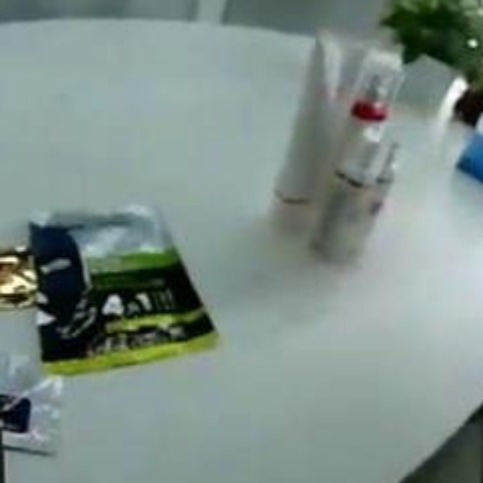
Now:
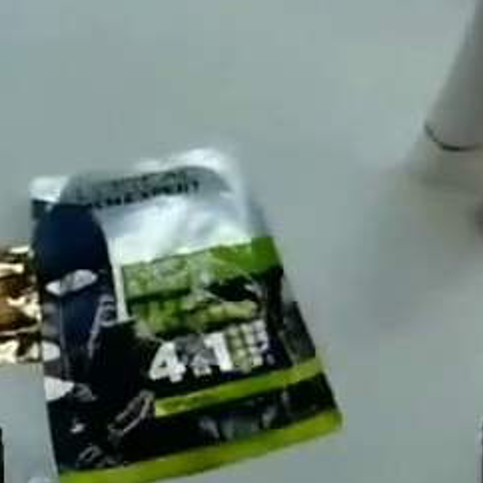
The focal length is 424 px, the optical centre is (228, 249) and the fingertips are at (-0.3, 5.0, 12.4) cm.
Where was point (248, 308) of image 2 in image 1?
[162, 283]
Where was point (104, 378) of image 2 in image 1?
[75, 314]
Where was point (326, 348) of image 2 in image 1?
[209, 304]
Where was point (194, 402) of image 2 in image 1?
[130, 326]
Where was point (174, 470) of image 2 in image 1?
[119, 361]
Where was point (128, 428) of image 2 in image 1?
[90, 340]
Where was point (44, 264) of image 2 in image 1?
[38, 255]
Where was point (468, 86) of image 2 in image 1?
[297, 159]
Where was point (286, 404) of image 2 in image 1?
[185, 328]
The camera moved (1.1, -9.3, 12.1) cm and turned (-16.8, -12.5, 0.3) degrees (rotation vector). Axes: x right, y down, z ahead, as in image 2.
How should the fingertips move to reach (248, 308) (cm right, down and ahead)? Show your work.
In image 1: (162, 283)
Lens distortion: small
Without the rotation = (162, 283) rotated by (16.8, 12.5, -0.3) degrees = (255, 157)
Parallax in y = 157 - 308 = -151 px
Pixels from centre = 157 - 249 = -92 px
Depth = (focal length · move down - pixels from centre · move ahead) / parallax = (424 · (-9.3) - (-92) · 12.1) / (-151) = (-3943.2 - (-1113.2)) / (-151) = -2830 / (-151) = 18.7 cm
Right of the camera = (x - centre x) · depth / focal length = (248 - 228) · 18.7 / 424 = 0.9 cm
Down from the camera = (y - centre y) · depth / focal length = (308 - 249) · 18.7 / 424 = 2.6 cm
From the fingertips = (right, down, depth) - fingertips = (0.9, 2.6, 18.7) - (-0.3, 5.0, 12.4) = (1.2, -2.4, 6.3) cm
Would the fingertips close on that exact spot? no
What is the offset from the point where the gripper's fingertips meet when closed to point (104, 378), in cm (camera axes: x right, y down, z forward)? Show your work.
In image 1: (75, 314)
Lens distortion: large, but it mostly cancels out here
Without the rotation = (75, 314) rotated by (16.8, 12.5, -0.3) degrees = (174, 189)
Parallax in y = 189 - 378 = -189 px
Pixels from centre = 189 - 249 = -60 px
Depth = (focal length · move down - pixels from centre · move ahead) / parallax = (424 · (-9.3) - (-60) · 12.1) / (-189) = (-3943.2 - (-726)) / (-189) = -3217.2 / (-189) = 17.0 cm
Right of the camera ≈ -5.3 cm
Down from the camera ≈ 5.5 cm
From the fingertips = (right, down, depth) - fingertips = (-5.3, 5.5, 17.0) - (-0.3, 5.0, 12.4) = (-5.0, 0.5, 4.6) cm
Would the fingertips close on that exact spot? no
